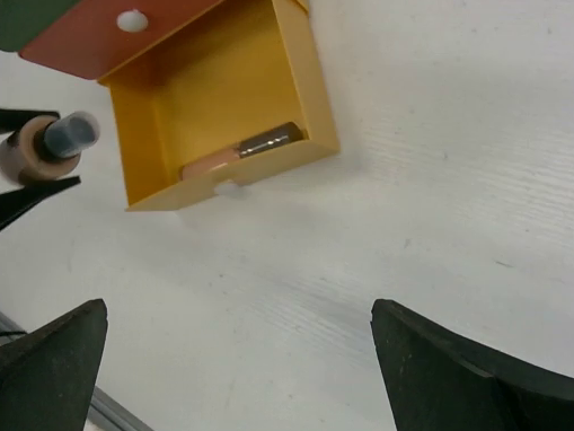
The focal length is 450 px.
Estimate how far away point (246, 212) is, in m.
0.396
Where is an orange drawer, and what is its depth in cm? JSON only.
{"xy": [85, 44], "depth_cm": 33.6}
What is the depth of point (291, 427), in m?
0.371
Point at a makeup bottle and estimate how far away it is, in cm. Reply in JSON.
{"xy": [40, 154], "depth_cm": 25.7}
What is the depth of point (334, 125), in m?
0.345
